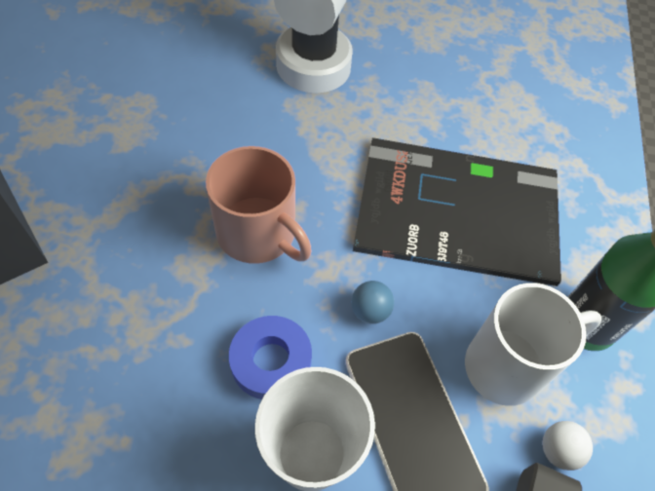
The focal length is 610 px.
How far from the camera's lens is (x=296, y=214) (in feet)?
2.059

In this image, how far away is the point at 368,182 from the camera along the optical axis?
64.0cm

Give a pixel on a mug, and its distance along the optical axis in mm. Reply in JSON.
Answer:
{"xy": [533, 337], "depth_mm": 549}

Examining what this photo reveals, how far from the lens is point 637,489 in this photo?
0.501 meters

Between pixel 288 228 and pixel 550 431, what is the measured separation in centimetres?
28.0

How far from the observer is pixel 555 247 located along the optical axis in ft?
2.000

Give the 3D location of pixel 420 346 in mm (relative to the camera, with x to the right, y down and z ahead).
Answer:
(85, 92, 550)

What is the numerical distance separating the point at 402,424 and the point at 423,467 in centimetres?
3.8

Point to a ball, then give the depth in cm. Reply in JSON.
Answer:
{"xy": [567, 445], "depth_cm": 48.0}

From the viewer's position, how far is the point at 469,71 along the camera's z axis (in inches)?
29.56

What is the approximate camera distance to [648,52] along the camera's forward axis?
1834 millimetres

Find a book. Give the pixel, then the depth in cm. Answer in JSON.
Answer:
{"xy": [460, 212], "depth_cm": 62.6}

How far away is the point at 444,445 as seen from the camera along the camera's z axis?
50.5cm

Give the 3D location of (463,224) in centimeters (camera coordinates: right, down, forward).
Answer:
(14.0, -2.2, 61.9)

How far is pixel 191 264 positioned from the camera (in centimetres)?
59.2

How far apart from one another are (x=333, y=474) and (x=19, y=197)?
0.409 m

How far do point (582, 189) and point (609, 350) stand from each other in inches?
7.52
